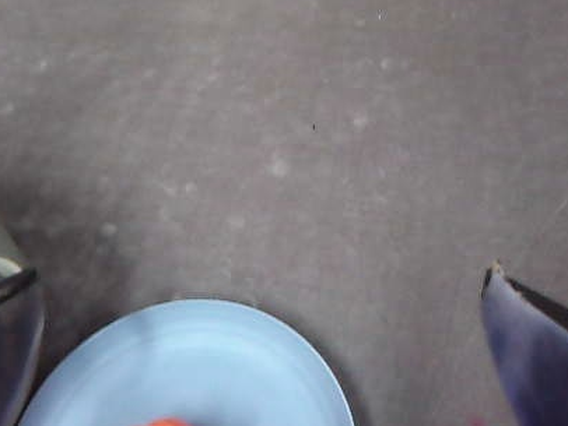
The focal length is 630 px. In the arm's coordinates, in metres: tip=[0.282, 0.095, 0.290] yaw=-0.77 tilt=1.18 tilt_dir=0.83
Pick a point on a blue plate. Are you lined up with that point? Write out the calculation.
Blue plate: at (217, 365)
Where the gripper would land if it went straight down: below the image
Offset right in the image ≈ -0.044 m
Offset up in the image ≈ 0.124 m
Image right, in the arm's axes = (cos(yaw), sin(yaw)) = (cos(-0.77), sin(-0.77)) = (0.718, -0.696)
Image up, in the arm's axes = (-sin(yaw), cos(yaw)) = (0.696, 0.718)
Move = offset right · image right + offset up · image up = -0.044 · (0.718, -0.696) + 0.124 · (0.696, 0.718) = (0.055, 0.120) m
Goal = tip + move = (0.282, 0.095) + (0.055, 0.120) = (0.337, 0.215) m
Distance to move = √(0.055² + 0.120²) = 0.132 m
Lined up (within 0.02 m)? 0.132 ≥ 0.02, so no
